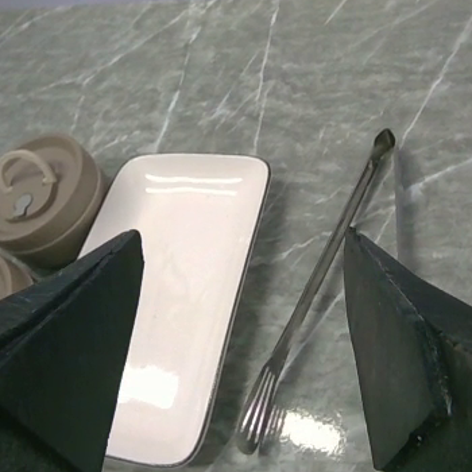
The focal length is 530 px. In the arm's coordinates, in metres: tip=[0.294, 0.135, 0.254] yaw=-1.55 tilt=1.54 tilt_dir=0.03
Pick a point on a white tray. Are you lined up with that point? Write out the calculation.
White tray: pixel (192, 205)
Going straight down, the gripper lands at: (369, 437)
Gap right in the picture: about -0.130 m
Gap up in the picture: about 0.192 m
Picture right, in the arm's axes = (cos(yaw), sin(yaw)) = (cos(-1.55), sin(-1.55)) = (0.021, -1.000)
Picture up, in the arm's axes = (-sin(yaw), cos(yaw)) = (1.000, 0.021)
Move = gap right * picture right + gap up * picture up = -0.130 * (0.021, -1.000) + 0.192 * (1.000, 0.021) = (0.189, 0.134) m
New position = tip + move = (0.294, 0.135) + (0.189, 0.134) = (0.483, 0.269) m
Distance to move = sqrt(0.189^2 + 0.134^2) = 0.232 m
Lined up (within 0.02 m)? 0.232 >= 0.02, so no
